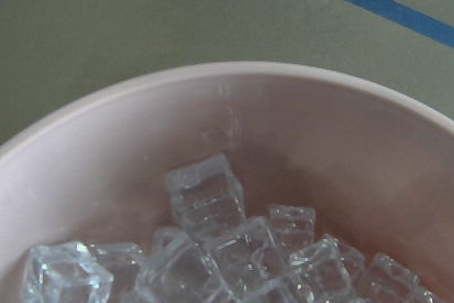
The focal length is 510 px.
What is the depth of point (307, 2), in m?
0.25
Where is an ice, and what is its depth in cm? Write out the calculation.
Position in the image: (66, 291)
Opposite edges: (22, 291), (109, 291)
Apparent span = 109 - 22 = 87 px
True span ≈ 2.9 cm
Distance = focal length × true span / apparent span = 510 × 2.9 / 87 = 17.0 cm
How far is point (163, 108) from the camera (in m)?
0.15
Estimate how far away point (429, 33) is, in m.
0.25
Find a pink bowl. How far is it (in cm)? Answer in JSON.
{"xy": [398, 181], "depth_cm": 16.7}
